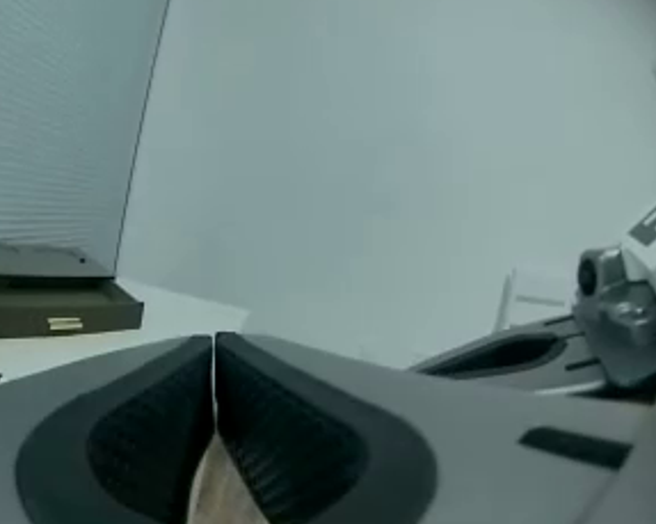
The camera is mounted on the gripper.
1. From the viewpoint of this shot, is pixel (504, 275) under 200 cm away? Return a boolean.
True
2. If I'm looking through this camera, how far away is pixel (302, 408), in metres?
Roughly 0.080 m.
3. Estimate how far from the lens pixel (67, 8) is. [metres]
Roughly 0.548 m.
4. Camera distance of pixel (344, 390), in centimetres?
Roughly 8.6 cm.
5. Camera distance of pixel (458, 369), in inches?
Roughly 6.7 in.
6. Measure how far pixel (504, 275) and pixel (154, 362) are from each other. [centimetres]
Roughly 175.2 cm.
